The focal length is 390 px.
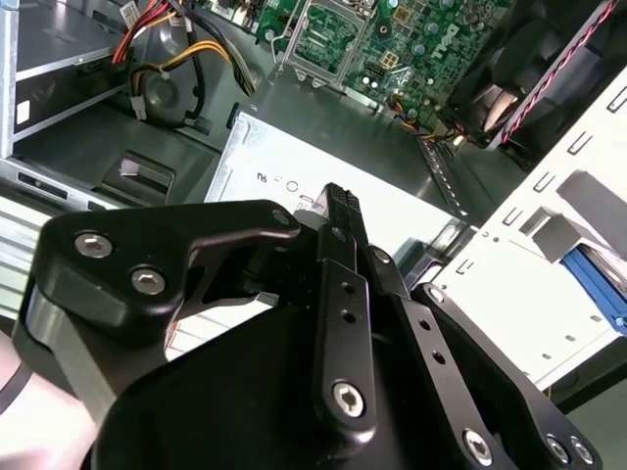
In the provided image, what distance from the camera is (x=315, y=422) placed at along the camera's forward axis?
0.196ft

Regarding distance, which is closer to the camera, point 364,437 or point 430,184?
point 364,437

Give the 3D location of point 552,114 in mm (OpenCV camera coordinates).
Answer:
(114, -56, 182)

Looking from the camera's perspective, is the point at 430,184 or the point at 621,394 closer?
the point at 430,184

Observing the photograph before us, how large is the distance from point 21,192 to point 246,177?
127 mm

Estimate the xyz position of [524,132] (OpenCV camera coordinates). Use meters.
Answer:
(0.105, -0.050, 0.190)

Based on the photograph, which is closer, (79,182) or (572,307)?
(79,182)

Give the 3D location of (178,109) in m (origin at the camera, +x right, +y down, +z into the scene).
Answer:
(-0.118, -0.110, 0.342)

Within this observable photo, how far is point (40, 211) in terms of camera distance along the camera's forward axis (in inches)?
8.44

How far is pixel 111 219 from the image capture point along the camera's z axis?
0.268 ft

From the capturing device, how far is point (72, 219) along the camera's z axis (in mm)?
76

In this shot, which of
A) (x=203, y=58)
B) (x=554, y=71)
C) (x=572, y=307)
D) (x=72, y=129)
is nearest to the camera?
(x=554, y=71)

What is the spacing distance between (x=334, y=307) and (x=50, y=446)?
16.81 inches

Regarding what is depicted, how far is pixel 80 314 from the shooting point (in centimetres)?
7.0

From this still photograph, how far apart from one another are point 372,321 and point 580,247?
0.34 m

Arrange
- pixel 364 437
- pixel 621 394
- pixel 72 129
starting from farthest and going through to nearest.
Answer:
pixel 621 394
pixel 72 129
pixel 364 437

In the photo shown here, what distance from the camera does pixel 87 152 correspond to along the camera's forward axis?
273 millimetres

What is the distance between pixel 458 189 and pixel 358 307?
0.641ft

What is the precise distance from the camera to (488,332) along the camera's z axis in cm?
48.0

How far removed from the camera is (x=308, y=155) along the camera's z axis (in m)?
0.20

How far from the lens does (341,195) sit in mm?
157

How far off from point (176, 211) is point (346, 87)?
253 millimetres

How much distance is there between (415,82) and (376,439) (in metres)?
0.30
